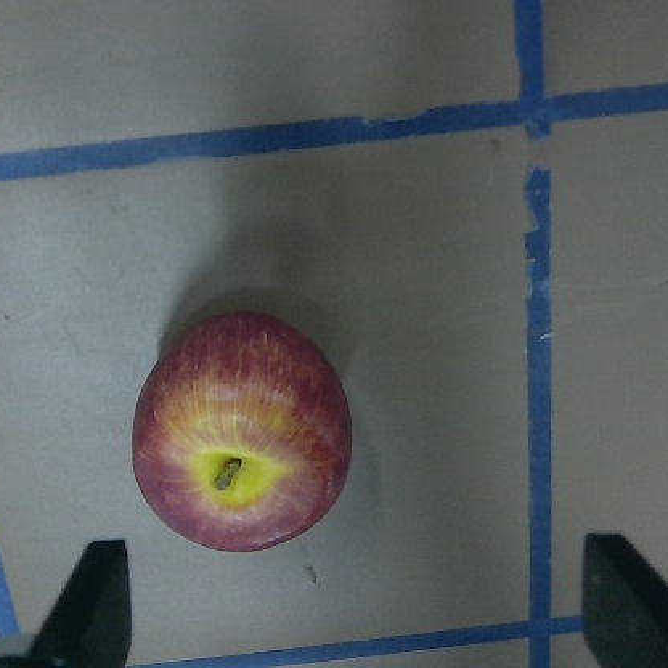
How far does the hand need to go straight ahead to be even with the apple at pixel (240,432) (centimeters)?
8.5 centimeters

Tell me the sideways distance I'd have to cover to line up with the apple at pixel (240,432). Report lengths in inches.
left: 1.2 inches

